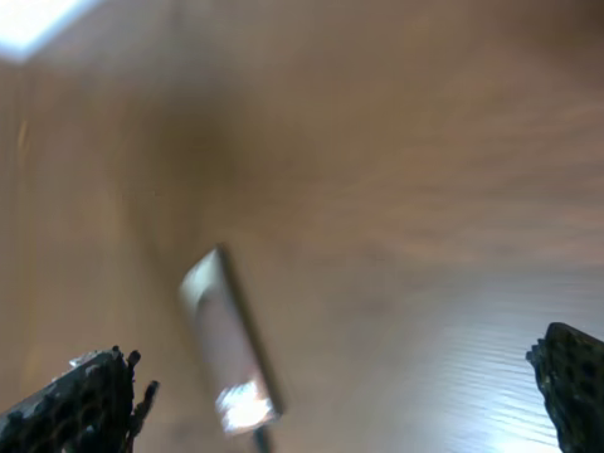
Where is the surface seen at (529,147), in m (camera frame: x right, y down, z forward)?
(0.121, -0.042, 0.212)

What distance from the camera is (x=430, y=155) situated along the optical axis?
9.82 inches

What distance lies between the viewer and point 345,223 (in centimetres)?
29.7

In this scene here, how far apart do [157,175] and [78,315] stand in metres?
0.335

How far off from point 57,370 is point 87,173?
38.5 cm

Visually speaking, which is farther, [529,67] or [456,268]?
[456,268]

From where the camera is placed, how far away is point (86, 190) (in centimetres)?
61.4

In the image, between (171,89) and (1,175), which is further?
(1,175)

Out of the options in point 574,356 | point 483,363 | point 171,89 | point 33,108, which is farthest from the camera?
point 33,108

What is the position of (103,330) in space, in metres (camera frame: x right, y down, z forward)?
(-0.283, 0.149, 0.596)

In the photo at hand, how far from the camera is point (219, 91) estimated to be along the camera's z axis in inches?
15.32

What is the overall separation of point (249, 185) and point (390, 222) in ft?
0.477

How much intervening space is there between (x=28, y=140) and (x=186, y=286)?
0.571 m

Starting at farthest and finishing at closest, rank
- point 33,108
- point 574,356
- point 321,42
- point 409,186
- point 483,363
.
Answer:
point 33,108 > point 321,42 > point 409,186 > point 483,363 > point 574,356

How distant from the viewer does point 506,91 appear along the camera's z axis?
0.218 meters

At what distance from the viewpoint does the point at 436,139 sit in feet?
0.810

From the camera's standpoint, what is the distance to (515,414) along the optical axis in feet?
0.728

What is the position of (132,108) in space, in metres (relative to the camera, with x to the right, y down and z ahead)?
(-0.206, -0.144, 0.506)

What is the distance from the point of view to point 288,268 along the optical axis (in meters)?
0.337

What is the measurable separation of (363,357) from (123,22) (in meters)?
0.492

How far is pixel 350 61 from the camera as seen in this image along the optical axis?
28.7cm

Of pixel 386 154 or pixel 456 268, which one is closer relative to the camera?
pixel 456 268

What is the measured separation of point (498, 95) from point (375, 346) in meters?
0.179
